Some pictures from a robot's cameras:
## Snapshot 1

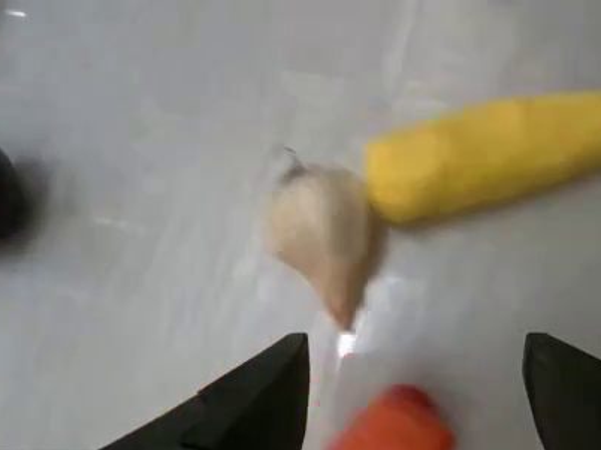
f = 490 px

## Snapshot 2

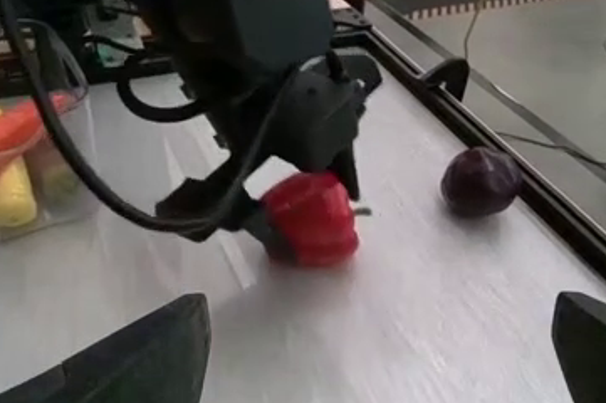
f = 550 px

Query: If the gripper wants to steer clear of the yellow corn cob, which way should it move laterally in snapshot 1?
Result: left
